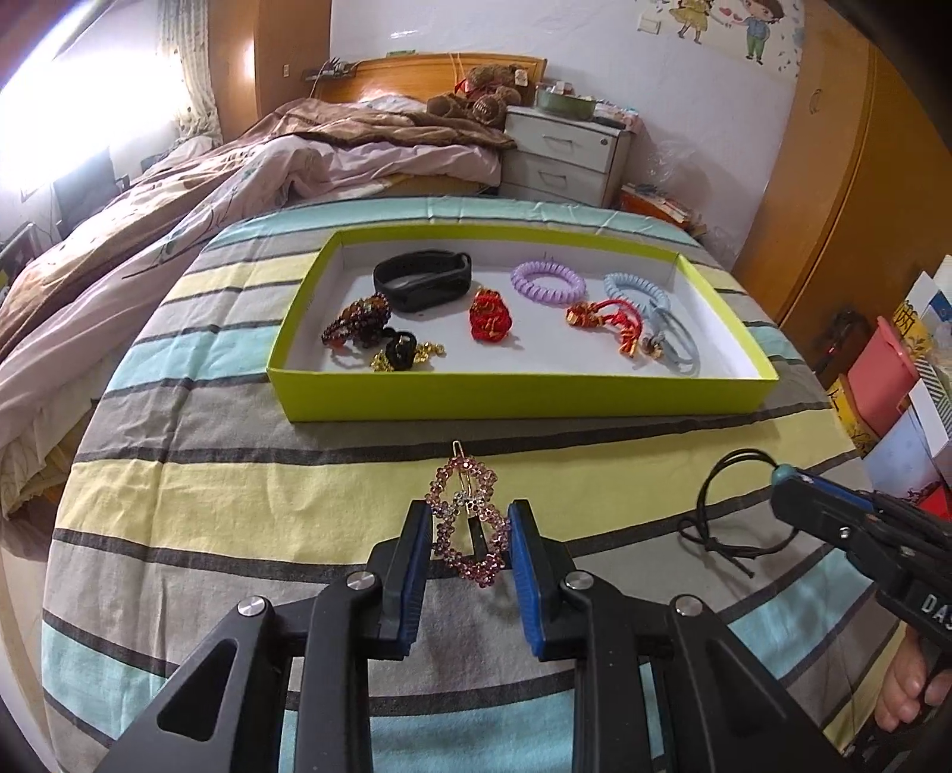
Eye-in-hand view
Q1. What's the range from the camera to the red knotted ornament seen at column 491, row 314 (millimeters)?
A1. 199

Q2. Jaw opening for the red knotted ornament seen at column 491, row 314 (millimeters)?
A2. 23

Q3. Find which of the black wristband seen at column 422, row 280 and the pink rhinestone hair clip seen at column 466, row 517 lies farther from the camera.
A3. black wristband

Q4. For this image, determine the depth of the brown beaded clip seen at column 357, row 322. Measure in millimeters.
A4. 175

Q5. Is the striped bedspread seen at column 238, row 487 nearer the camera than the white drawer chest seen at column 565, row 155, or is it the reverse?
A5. striped bedspread

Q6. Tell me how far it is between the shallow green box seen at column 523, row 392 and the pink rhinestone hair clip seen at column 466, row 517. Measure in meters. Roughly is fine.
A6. 0.06

